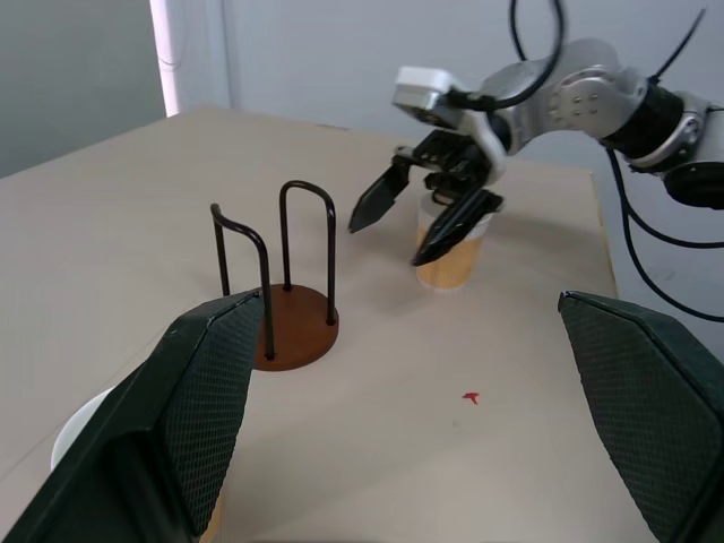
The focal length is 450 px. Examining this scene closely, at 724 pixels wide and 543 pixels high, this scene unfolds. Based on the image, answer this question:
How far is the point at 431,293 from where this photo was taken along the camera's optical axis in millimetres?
438

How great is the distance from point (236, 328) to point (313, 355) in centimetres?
28.5

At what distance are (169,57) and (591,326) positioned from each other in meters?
1.086

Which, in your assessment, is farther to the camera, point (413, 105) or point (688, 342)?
point (413, 105)

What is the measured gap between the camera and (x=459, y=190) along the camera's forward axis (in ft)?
1.153

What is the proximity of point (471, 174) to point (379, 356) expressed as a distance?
16.3 cm

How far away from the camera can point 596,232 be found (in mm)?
549

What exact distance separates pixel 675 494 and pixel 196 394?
2.88 inches

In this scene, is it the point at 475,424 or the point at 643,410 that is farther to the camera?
the point at 475,424

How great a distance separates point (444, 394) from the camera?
342 mm

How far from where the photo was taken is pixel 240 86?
1024 millimetres

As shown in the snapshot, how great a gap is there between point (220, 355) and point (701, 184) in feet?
1.415

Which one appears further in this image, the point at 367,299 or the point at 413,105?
the point at 367,299

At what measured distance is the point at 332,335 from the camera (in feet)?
1.253

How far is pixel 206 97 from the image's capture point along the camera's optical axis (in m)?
1.028

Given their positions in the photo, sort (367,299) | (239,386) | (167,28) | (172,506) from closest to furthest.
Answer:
(172,506) < (239,386) < (367,299) < (167,28)

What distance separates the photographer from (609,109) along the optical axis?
0.352 meters

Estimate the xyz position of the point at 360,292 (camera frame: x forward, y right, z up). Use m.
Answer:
(0.436, -0.002, -0.018)

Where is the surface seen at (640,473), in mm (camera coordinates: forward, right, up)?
(73, 46, -33)

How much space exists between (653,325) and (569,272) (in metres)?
0.440

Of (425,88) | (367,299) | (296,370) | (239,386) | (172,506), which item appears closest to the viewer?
(172,506)

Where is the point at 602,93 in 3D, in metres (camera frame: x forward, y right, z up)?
(0.343, 0.186, 0.140)

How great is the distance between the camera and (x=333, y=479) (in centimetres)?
28.6
